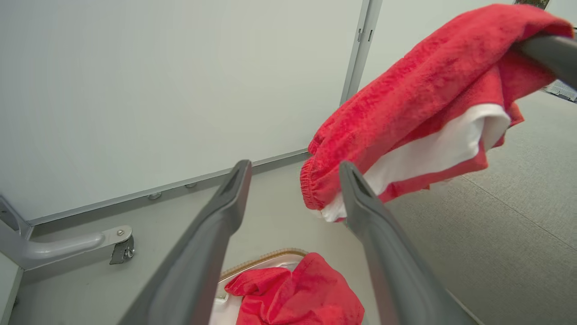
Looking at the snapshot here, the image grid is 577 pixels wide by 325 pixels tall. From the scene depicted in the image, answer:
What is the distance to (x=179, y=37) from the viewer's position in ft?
1.520

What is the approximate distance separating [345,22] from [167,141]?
0.618m

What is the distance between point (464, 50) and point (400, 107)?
0.049 m

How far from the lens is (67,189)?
508mm

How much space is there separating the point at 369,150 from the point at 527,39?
115 mm

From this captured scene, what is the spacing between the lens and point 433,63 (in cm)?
14.1

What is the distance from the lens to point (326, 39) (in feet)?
2.143

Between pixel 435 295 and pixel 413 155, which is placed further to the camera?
pixel 413 155

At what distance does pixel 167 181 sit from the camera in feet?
2.100

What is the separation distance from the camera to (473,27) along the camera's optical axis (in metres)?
0.131

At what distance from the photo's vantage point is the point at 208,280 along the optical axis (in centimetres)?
6.3

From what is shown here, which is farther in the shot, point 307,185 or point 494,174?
point 494,174

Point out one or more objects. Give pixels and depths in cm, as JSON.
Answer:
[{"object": "basket clothing", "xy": [297, 298], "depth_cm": 37.2}, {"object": "held garment", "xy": [419, 99], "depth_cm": 14.7}]

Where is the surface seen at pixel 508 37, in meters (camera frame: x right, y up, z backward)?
(0.131, 0.070, -0.123)

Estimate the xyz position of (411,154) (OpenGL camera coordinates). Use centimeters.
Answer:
(9.7, 0.0, -17.3)

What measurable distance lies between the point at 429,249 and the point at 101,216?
86.3 cm

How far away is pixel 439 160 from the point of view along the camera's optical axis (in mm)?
155

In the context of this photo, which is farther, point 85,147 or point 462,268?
point 85,147
